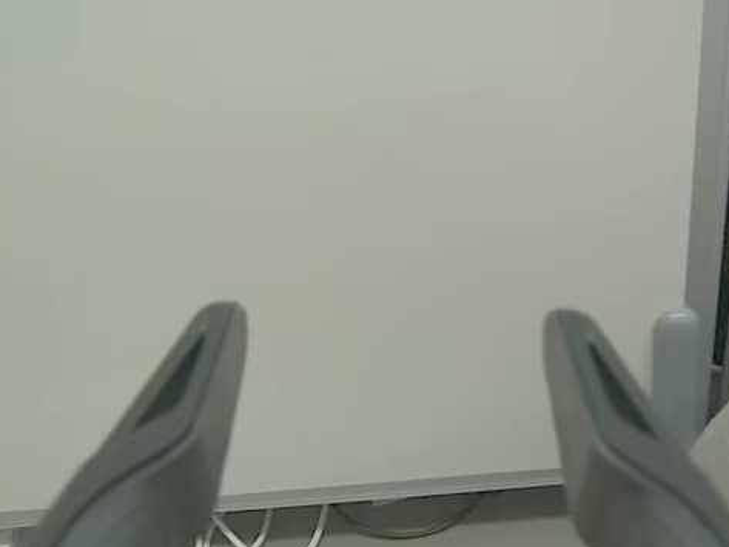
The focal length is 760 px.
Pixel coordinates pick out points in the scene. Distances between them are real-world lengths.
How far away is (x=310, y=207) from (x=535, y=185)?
0.179 m

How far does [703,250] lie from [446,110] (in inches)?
9.73

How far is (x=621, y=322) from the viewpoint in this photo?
63.9cm

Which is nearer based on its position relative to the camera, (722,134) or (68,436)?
(722,134)

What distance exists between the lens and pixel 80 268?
635 mm

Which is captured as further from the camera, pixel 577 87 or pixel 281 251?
pixel 281 251

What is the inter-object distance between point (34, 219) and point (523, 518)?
545 millimetres

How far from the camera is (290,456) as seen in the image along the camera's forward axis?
0.710 metres

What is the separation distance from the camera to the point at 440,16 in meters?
0.541

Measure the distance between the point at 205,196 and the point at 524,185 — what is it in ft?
0.828

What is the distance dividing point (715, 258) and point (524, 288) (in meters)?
0.162

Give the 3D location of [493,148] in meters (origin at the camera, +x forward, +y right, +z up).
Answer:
(0.580, 0.099, 0.096)

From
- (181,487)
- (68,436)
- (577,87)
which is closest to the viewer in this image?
(181,487)

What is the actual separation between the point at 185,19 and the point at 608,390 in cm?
52.6

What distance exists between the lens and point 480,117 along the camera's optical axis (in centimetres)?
57.0

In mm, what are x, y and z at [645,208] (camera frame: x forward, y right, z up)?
(597, 225, 52)

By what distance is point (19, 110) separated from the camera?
583 millimetres

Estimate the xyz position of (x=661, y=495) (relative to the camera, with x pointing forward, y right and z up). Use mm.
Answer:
(74, 30, -22)

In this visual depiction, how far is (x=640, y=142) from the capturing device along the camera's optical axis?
57.4 cm

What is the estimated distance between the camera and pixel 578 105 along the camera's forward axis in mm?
563

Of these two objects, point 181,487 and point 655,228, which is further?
point 655,228

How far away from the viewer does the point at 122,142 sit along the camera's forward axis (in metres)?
0.590

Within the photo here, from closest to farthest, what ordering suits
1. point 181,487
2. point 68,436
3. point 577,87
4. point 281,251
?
point 181,487
point 577,87
point 281,251
point 68,436
